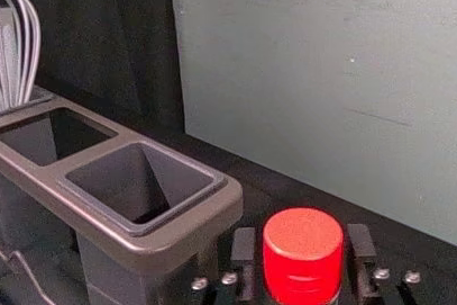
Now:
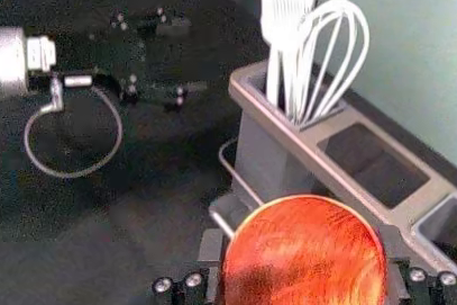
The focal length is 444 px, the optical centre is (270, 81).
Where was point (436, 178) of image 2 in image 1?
[126, 133]
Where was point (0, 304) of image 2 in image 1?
out of view
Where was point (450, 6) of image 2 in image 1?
[288, 43]
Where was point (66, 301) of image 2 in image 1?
out of view
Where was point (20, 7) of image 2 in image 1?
out of view
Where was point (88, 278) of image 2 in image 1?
out of view
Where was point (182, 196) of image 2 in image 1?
out of view
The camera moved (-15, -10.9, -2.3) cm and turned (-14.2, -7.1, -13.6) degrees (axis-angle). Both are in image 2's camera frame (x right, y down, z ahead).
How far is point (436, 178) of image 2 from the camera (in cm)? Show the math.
Match in image 1: (126, 133)
Lens distortion: small
Without the rotation = (126, 133) rotated by (14.2, 7.1, 13.6) degrees = (188, -5)
Shift in x = 188 − 436 = -248 px
Pixels from centre = 188 − 270 = -82 px
Depth = (focal length × move right − pixels from centre × move ahead) ÷ shift = (444 × (-15) − (-82) × (-2.3)) ÷ (-248) = (-6660 − 188.6) ÷ (-248) = -6848.6 ÷ (-248) = 27.6 cm
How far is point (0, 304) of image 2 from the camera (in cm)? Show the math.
Match in image 1: out of view, so can't triangulate
Estimated depth ≈ 32.3 cm
